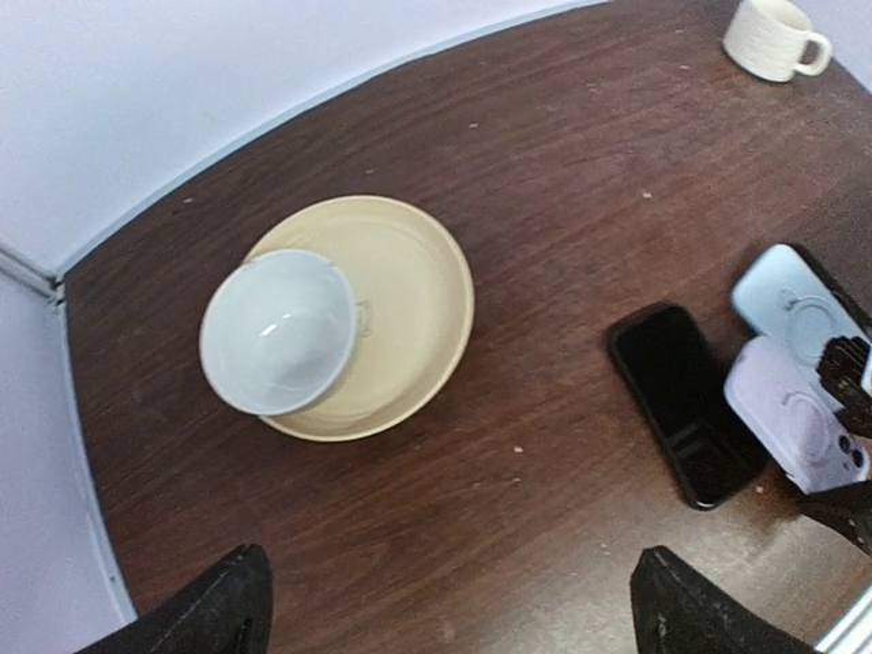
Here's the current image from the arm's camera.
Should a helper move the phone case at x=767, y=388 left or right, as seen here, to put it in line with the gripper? left
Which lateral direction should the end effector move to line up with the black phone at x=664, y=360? right
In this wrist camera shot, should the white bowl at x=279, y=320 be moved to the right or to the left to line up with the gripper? right
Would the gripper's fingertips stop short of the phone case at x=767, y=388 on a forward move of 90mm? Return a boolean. true
